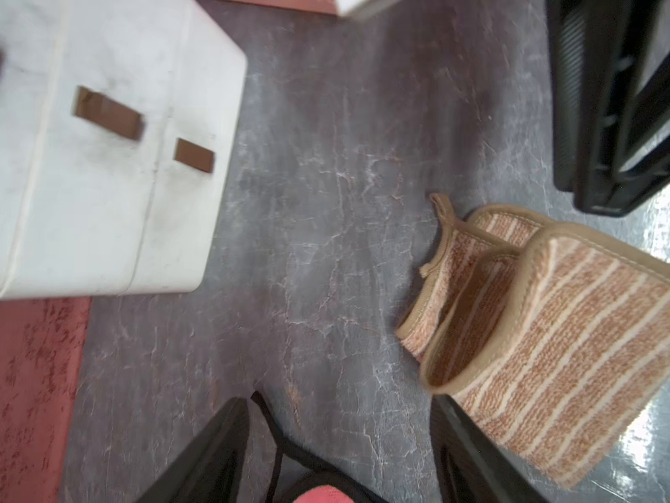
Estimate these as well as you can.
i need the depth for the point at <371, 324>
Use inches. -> Depth: 9.5 in.
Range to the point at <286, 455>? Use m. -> About 0.255 m.
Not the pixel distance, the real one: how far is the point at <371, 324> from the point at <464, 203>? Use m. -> They're about 0.119 m apart.
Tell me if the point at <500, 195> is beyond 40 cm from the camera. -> no
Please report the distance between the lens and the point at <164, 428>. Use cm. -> Around 33.1 cm.
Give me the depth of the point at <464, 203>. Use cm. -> 21.8 cm.
